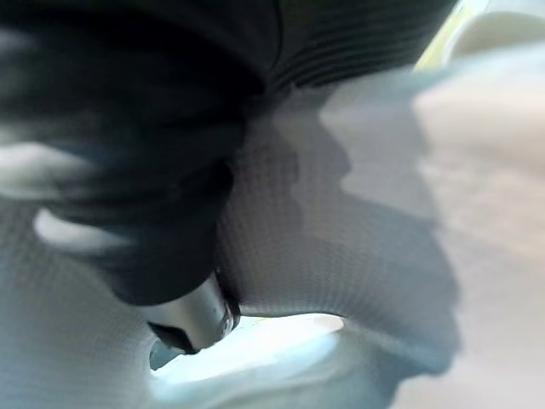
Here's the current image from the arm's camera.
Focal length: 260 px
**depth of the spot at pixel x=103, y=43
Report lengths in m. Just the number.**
0.035

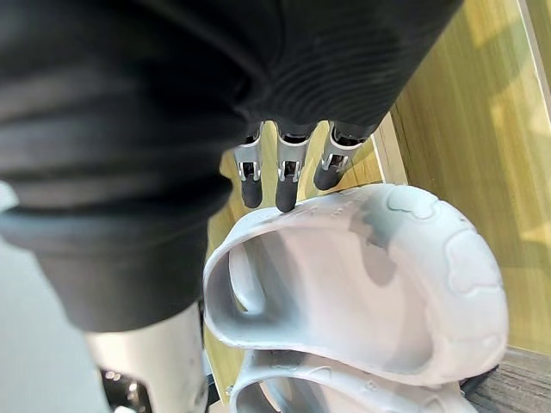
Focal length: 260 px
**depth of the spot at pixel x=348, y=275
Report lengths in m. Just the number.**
0.149

